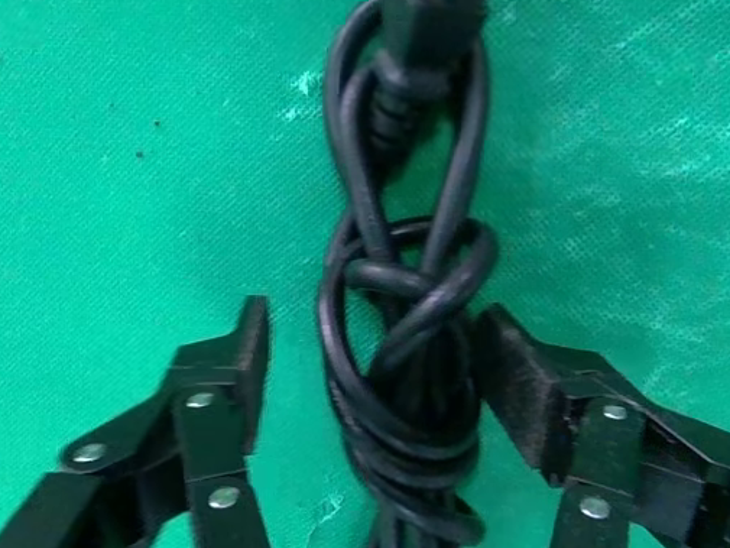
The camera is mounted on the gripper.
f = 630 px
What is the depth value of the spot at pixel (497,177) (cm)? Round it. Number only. 16
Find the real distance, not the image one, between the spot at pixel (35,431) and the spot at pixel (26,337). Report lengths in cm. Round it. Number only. 3
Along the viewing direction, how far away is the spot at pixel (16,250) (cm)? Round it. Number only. 18
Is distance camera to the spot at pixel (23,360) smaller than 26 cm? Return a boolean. True
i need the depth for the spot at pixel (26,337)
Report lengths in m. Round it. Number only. 0.19
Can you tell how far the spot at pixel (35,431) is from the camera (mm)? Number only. 199
